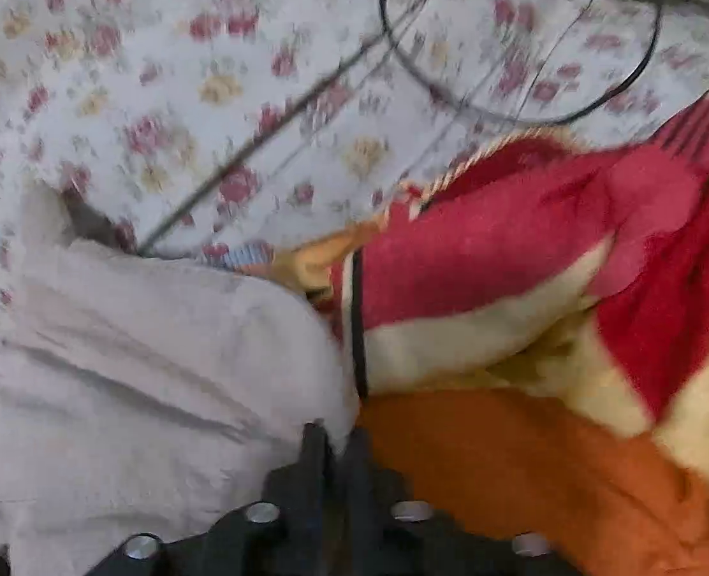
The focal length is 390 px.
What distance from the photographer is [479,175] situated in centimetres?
21.0

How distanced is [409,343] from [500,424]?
54 mm

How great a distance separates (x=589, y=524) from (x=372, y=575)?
0.330ft

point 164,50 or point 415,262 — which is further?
point 164,50

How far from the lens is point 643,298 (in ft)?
0.389

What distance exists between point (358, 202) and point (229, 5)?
0.170 m

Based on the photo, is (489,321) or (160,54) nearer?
(489,321)

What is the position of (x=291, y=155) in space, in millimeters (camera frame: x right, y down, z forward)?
(-38, -82, 228)

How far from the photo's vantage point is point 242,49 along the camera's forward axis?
0.688 feet

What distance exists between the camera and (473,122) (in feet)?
0.752

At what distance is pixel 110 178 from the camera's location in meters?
0.219

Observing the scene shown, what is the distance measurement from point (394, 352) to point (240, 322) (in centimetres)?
6.9

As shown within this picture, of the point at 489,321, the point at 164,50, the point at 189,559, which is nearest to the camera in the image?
the point at 189,559

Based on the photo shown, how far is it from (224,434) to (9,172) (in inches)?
11.28

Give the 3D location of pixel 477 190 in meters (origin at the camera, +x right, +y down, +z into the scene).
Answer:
(0.064, -0.052, 0.195)

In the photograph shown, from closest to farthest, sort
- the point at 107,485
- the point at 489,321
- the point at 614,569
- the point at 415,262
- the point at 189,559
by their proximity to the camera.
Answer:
the point at 189,559 < the point at 614,569 < the point at 107,485 < the point at 489,321 < the point at 415,262

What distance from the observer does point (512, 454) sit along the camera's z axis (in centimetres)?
13.6

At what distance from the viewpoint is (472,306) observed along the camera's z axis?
169 mm

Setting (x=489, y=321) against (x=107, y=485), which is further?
(x=489, y=321)

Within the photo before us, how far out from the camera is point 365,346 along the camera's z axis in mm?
177

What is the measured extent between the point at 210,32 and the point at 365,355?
22.9 cm

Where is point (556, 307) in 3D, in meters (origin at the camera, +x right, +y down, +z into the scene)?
(0.083, 0.006, 0.145)

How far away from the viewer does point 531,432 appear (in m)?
0.140
